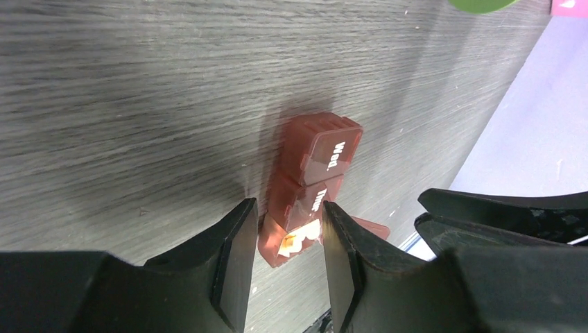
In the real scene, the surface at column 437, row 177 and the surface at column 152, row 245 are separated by 44.7 centimetres, point to point.
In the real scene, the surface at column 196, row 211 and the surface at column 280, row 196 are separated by 4.3 centimetres, point to point.
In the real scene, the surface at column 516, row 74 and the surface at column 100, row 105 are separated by 59.2 centimetres, point to point.
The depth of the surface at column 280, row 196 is 15.5 centimetres.
